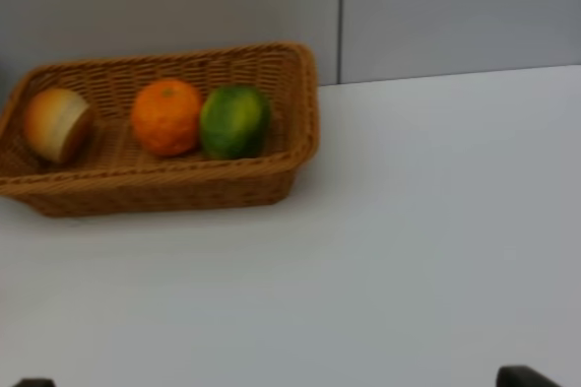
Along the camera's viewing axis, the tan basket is 510 millimeters out.
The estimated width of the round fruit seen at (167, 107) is 65 millimeters.
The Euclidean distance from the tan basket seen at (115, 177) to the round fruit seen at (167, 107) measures 101 millimeters.
